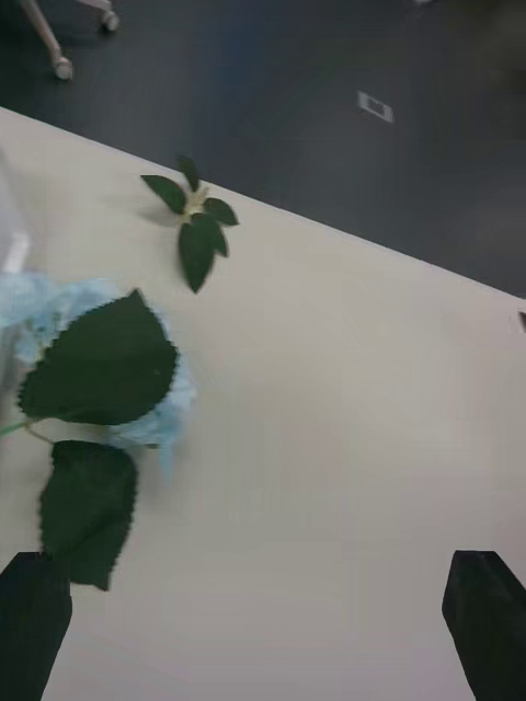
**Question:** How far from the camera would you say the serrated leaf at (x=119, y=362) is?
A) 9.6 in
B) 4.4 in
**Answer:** A

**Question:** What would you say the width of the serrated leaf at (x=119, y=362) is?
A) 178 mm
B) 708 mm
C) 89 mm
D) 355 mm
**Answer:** C

